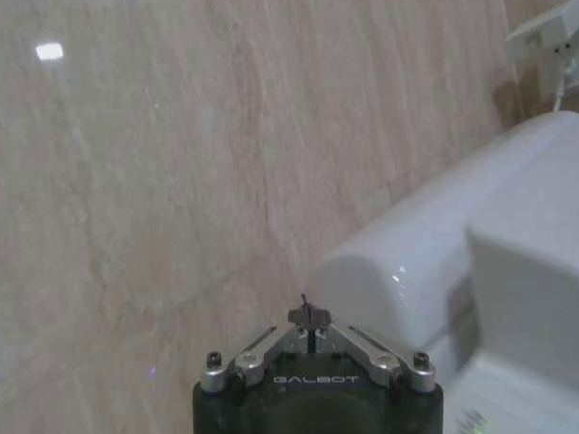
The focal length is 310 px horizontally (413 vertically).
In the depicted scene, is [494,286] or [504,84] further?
[504,84]

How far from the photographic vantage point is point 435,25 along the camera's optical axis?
1.853 ft

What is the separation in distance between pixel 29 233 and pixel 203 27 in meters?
0.240

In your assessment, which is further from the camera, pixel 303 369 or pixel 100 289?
pixel 100 289

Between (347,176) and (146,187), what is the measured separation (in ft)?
0.845

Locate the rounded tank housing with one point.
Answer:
(435, 258)

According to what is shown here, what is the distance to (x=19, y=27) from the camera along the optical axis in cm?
29.6

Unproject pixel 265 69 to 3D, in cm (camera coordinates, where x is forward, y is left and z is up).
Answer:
(39.9, 3.1, 14.2)

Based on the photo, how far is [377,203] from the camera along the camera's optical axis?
0.454 meters

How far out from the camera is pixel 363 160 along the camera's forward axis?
0.452 meters

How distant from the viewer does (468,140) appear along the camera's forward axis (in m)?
0.574

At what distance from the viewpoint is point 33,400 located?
26.9 cm

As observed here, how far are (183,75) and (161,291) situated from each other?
7.21 inches

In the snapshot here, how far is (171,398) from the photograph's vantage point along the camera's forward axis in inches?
12.48

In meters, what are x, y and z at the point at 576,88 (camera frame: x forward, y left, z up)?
(0.637, -0.607, 0.203)

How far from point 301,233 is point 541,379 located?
0.844 ft

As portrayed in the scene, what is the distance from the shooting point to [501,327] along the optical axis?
22.5 centimetres

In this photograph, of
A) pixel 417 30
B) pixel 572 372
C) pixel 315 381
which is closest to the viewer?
pixel 315 381
